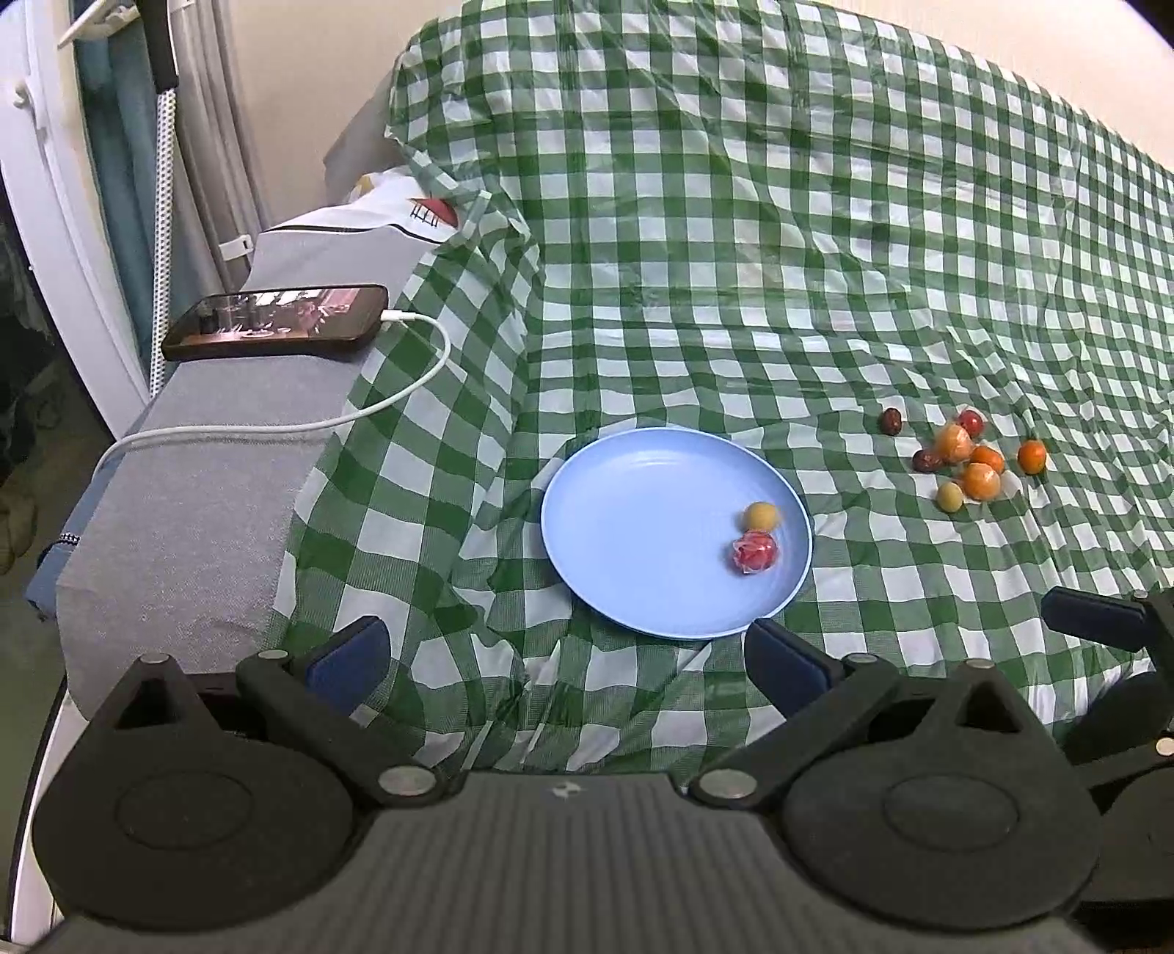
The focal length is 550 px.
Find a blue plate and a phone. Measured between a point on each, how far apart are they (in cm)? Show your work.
Blue plate: pixel (642, 514), depth: about 41.7 cm
Phone: pixel (271, 319), depth: about 31.9 cm
Gap across the image: about 29.2 cm
Depth gap = 41.7 - 31.9 = 9.8 cm
Total distance = sqrt(gap across the image^2 + depth gap^2) = sqrt(29.2^2 + 9.8^2) = 30.8 cm
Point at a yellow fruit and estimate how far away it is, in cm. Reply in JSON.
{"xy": [760, 518], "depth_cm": 40.1}
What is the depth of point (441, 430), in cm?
37.1
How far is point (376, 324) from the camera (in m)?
0.326
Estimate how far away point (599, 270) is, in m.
0.644
